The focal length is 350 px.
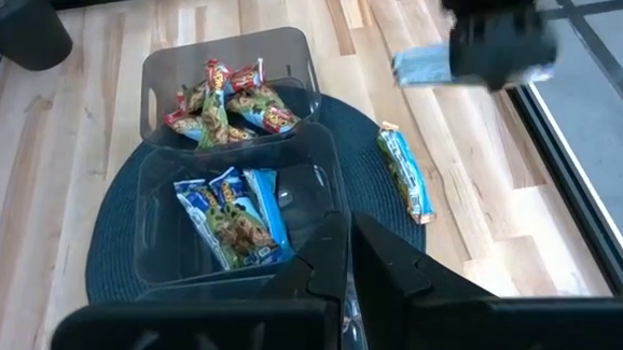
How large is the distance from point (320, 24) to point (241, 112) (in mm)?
212

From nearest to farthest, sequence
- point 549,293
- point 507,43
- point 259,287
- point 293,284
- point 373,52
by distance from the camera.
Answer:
point 293,284 → point 507,43 → point 259,287 → point 549,293 → point 373,52

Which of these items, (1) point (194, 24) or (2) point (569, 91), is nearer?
(1) point (194, 24)

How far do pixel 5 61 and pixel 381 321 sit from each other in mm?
704

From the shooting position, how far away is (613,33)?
5.230 feet

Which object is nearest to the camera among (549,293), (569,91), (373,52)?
(549,293)

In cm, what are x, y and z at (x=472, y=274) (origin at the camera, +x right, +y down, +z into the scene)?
(17.0, 10.4, 36.6)

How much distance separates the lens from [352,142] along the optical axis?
44.3 cm

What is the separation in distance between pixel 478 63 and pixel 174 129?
13.97 inches

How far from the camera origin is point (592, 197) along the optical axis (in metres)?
0.37

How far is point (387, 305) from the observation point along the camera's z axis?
0.233ft

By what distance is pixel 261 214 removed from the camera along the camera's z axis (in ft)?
1.23

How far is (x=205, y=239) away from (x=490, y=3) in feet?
1.09

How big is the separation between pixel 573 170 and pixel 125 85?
59.5cm

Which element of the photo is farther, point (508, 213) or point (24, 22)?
point (24, 22)

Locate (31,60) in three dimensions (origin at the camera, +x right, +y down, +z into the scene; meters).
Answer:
(-0.404, -0.165, 0.512)

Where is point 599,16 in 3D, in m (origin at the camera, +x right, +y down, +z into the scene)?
(1.409, -0.774, 1.646)

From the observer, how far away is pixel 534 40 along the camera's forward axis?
0.626ft

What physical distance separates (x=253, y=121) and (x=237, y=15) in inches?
9.29

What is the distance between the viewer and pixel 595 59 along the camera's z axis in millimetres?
1532

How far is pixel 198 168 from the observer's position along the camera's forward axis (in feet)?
1.32

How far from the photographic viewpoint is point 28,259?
1.331 feet

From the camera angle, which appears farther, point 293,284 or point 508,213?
point 508,213
